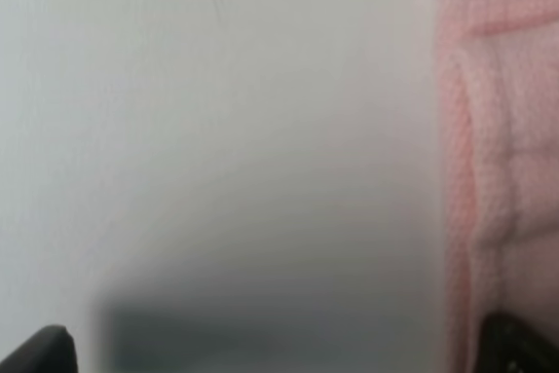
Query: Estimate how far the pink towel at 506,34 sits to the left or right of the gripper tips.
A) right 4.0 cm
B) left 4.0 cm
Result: A)
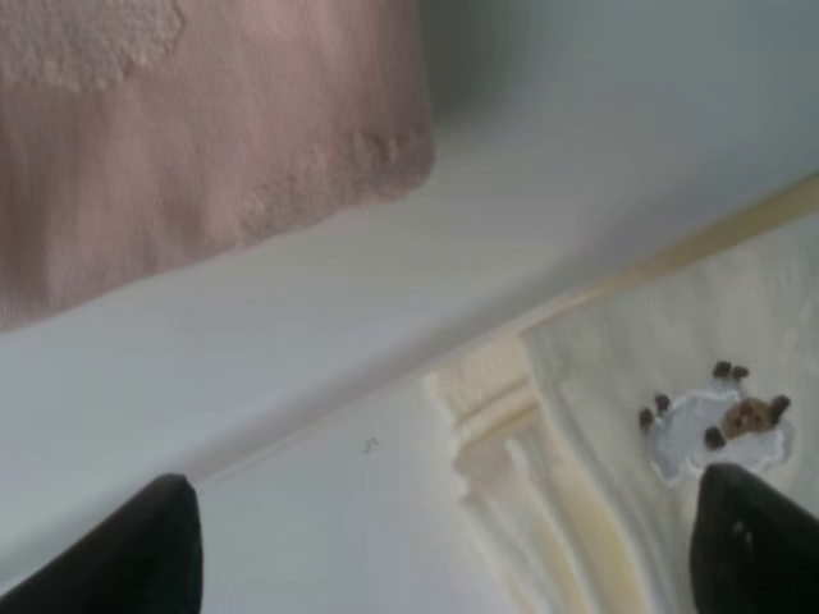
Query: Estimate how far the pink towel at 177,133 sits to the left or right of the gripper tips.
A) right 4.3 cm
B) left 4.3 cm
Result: B)
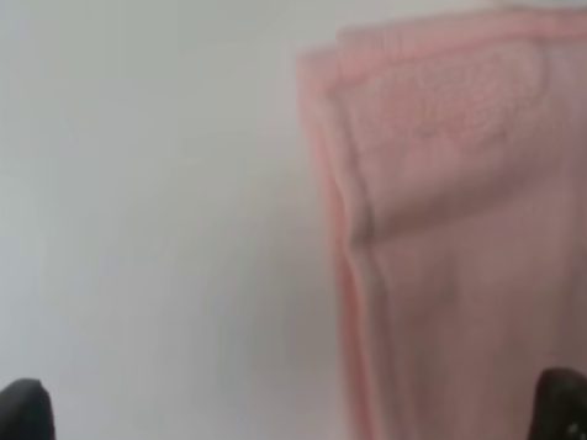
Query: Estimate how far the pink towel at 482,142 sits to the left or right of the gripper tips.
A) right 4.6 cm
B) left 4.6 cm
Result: A)
